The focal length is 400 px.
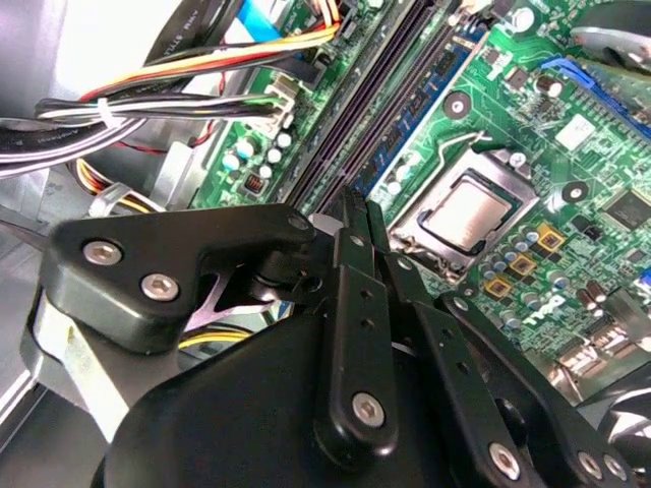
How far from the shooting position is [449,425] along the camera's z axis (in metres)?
0.074

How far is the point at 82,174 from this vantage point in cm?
17.2

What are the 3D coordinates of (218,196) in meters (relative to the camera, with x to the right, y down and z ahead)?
(-0.054, -0.022, 0.205)

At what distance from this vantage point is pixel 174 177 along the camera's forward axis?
0.679 feet

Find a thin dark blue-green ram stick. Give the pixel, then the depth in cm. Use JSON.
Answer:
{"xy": [428, 108], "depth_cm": 17.3}

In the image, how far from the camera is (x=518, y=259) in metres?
0.206

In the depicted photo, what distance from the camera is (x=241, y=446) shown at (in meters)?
0.058

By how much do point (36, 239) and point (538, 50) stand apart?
0.680 feet

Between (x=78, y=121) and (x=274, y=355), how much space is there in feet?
0.354

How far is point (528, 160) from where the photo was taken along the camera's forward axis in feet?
0.609

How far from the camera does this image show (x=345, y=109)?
0.571ft

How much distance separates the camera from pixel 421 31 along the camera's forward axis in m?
0.156

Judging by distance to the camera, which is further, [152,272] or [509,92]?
[509,92]

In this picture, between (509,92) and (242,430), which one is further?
(509,92)

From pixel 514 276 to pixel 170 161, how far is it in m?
0.192

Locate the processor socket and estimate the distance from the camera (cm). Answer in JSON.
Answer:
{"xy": [467, 215], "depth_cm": 19.7}

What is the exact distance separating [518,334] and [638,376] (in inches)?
2.59

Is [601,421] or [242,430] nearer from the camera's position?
[242,430]

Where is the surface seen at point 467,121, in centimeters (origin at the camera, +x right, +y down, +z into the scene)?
(6.3, -5.3, 17.8)
